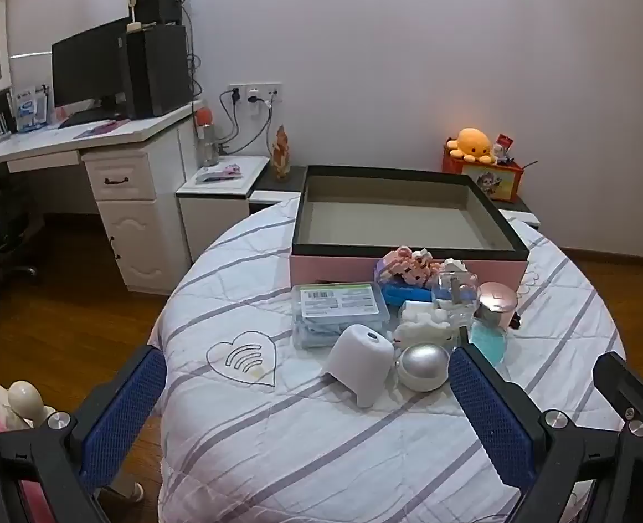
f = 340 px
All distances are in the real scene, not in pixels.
Determine the distance from point (411,505) to point (141,333). About 51.0 inches.
Find the depth of point (124,350). Close to 44.6 inches.
Which is nearer in depth, point (311,289) or point (124,503)? Point (311,289) is closest.
